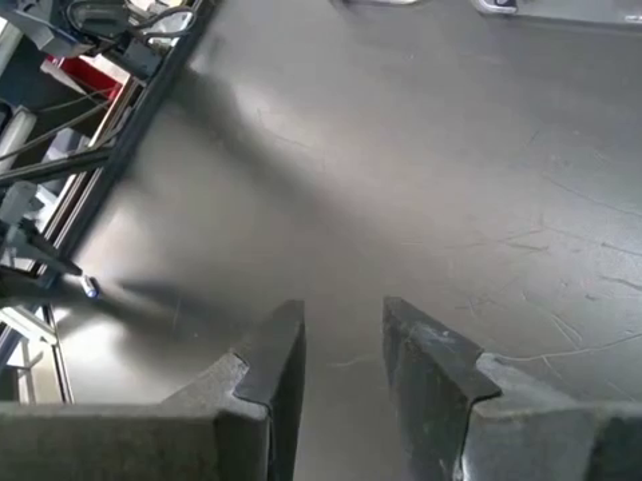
Ranking the surface at (427, 437) and the surface at (546, 285) by depth, the farther comes out as the surface at (546, 285).
Looking at the surface at (268, 287) and the surface at (507, 92), the camera sits closer to the surface at (507, 92).
Looking at the surface at (11, 63) and the surface at (323, 235), what sits nearer the lens is the surface at (323, 235).
The direct distance between the surface at (268, 287) and the surface at (11, 63) works out to 0.797 m.
